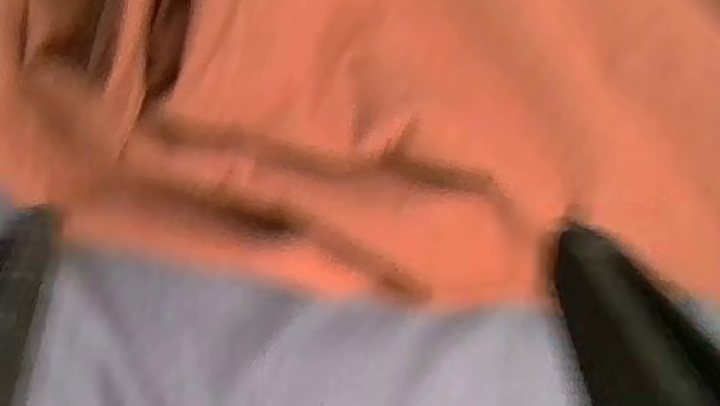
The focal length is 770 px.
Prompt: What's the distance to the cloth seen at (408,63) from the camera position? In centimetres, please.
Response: 27.9cm from the camera.

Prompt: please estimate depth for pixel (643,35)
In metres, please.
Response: Approximately 0.349m.

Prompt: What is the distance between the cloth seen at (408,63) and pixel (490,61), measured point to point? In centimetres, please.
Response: They're about 3.8cm apart.

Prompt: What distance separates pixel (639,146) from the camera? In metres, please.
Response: I'd say 0.356m.

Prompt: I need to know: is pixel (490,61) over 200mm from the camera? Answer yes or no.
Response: yes

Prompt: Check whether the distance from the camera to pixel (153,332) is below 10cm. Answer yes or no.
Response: no

